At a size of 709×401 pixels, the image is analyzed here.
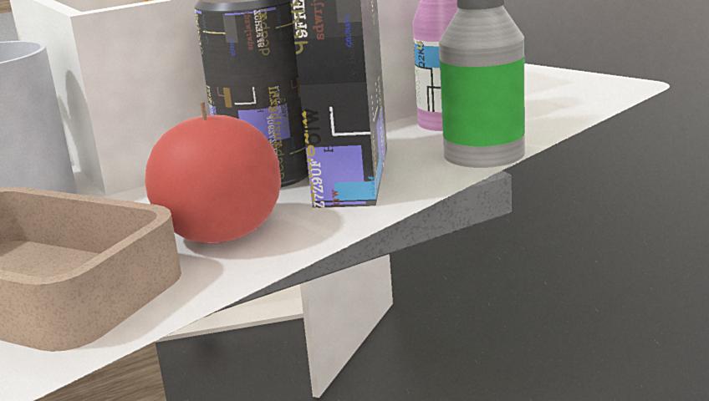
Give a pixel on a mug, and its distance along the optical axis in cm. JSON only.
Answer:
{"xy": [31, 122], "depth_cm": 53.9}

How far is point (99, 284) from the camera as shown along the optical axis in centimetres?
40.1

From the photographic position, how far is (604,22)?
191.47 inches

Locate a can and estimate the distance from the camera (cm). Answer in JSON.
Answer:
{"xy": [256, 73], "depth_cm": 53.4}

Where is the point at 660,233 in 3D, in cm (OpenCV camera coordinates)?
(81.8, 8.8, 232.3)

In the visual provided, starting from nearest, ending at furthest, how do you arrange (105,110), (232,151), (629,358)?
(232,151)
(105,110)
(629,358)

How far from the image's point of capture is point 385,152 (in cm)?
60.3

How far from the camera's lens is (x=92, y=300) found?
39.9 cm

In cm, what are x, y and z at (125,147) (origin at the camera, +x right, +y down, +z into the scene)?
(-15.2, -3.5, 57.8)

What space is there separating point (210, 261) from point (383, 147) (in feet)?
0.55

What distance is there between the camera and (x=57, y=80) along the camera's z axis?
24.45 inches

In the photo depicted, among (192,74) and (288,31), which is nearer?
(288,31)

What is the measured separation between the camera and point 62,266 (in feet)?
1.56

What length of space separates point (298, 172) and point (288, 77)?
6.4 cm

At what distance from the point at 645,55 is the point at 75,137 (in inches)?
152.48

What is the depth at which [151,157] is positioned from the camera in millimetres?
474

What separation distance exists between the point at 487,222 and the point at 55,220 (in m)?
2.06

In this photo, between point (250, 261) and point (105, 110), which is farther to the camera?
point (105, 110)

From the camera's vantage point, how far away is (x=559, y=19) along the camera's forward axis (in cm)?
502.6
